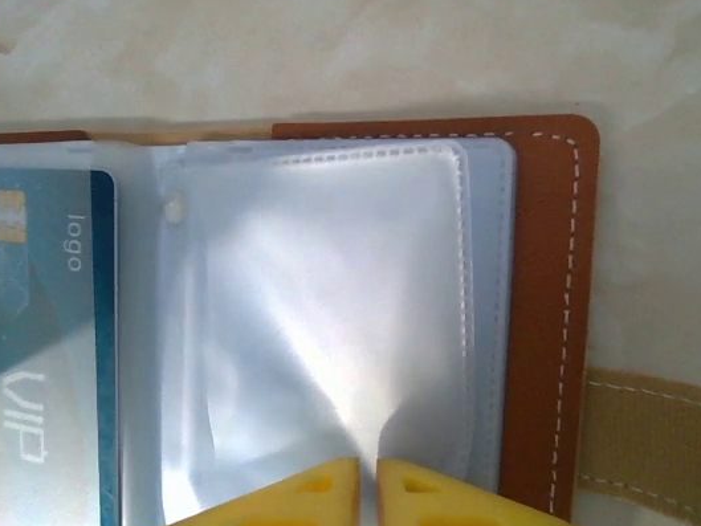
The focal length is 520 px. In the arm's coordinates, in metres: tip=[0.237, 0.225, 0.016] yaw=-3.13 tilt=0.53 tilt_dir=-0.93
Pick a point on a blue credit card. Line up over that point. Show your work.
Blue credit card: at (29, 235)
Going straight down, the gripper lands at: (384, 468)
Offset right in the image ≈ -0.072 m
Offset up in the image ≈ 0.046 m
Image right, in the arm's axes = (cos(yaw), sin(yaw)) = (cos(-3.13), sin(-3.13)) = (-1.000, -0.012)
Image up, in the arm's axes = (-sin(yaw), cos(yaw)) = (0.012, -1.000)
Move = offset right × image right + offset up × image up = -0.072 × (-1.000, -0.012) + 0.046 × (0.012, -1.000) = (0.073, -0.045) m
New position = tip + move = (0.237, 0.225) + (0.073, -0.045) = (0.310, 0.180) m
Length of the move = √(0.073² + (-0.045)²) = 0.086 m
Lined up to begin with (within 0.02 m)? 0.086 ≥ 0.02, so no
